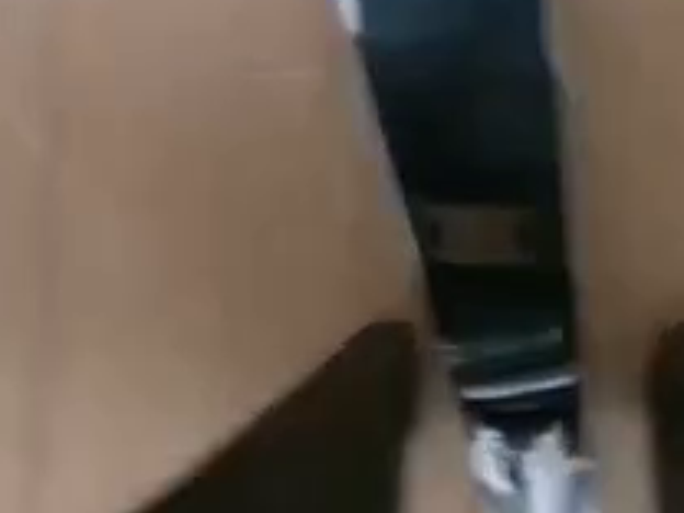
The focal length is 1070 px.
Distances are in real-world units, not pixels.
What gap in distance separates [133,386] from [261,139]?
0.021 metres

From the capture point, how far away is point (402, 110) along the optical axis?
0.069 m

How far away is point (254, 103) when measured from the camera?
68mm

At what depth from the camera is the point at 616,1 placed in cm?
6.6

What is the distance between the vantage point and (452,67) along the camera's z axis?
68 mm

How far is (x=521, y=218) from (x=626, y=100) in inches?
0.42

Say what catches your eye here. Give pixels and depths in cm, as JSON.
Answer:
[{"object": "slender shiny silver knife", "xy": [448, 77], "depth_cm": 6.9}]

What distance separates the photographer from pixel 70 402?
0.258 feet

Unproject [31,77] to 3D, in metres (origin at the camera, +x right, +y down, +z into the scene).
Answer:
(-0.020, -0.012, 0.069)

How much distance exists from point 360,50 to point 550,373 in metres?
0.027

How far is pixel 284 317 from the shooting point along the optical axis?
0.074 meters

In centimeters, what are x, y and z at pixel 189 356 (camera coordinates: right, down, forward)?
(-1.0, 0.7, 7.6)

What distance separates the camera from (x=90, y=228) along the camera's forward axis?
0.072m

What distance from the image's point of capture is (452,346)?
76 mm
